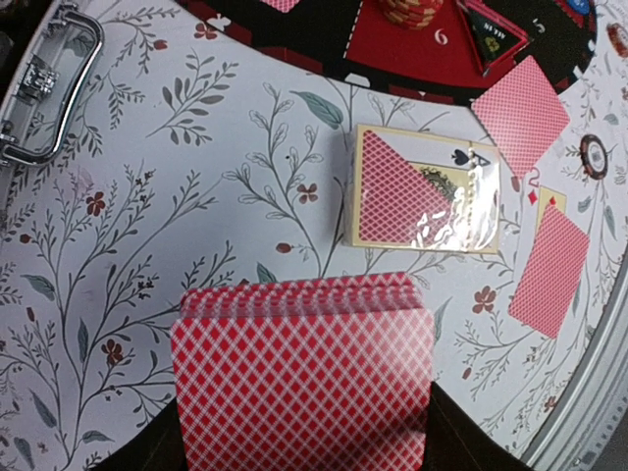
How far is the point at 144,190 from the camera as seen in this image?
6.88 inches

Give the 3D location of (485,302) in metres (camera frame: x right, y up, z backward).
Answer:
(0.114, -0.047, -0.195)

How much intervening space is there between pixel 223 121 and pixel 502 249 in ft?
0.64

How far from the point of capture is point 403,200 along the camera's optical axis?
0.556ft

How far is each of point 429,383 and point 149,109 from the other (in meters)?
0.20

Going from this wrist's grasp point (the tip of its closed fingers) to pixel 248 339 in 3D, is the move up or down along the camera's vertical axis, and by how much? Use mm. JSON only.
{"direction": "up", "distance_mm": 29}

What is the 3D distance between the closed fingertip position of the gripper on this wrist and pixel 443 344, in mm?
130

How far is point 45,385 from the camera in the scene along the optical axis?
0.16m

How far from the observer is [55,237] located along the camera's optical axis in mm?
168

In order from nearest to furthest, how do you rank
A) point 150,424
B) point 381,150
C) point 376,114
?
point 150,424
point 381,150
point 376,114

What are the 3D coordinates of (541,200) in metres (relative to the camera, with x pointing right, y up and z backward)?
(0.166, 0.022, -0.202)

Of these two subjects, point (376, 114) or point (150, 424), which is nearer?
point (150, 424)

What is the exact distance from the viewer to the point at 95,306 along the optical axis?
6.71 inches

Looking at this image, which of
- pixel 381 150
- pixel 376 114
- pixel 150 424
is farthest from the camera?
pixel 376 114

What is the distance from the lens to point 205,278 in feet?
0.58

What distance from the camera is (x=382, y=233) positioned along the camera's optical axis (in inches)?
6.63

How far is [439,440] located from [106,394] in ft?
0.65

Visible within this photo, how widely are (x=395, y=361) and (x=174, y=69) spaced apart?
0.20 m

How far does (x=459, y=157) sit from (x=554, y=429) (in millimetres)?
253

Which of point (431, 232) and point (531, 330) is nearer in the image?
point (431, 232)

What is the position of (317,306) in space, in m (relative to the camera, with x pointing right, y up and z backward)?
(0.001, -0.017, -0.074)

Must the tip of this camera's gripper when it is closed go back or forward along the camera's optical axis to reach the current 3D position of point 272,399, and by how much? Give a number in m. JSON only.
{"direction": "back", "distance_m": 0.026}

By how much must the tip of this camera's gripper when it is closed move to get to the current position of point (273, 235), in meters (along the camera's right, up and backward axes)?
(-0.021, 0.049, -0.089)

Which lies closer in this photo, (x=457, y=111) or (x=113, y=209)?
(x=113, y=209)

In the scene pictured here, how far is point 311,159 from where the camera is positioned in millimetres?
185

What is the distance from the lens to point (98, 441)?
167 mm

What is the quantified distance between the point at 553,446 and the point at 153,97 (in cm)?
42.0
